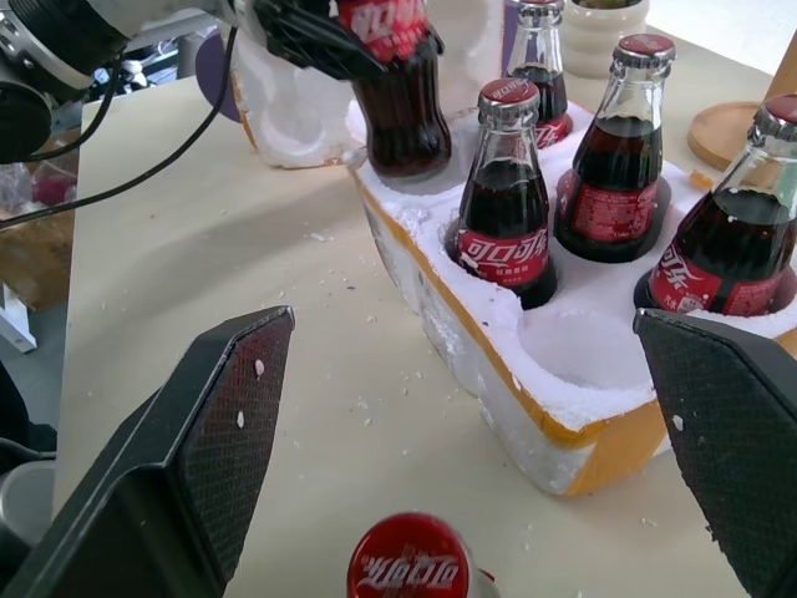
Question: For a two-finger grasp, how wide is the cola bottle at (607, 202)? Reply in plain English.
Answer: It's about 42 millimeters across.

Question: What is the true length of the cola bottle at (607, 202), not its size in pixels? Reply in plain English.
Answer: 118 millimeters.

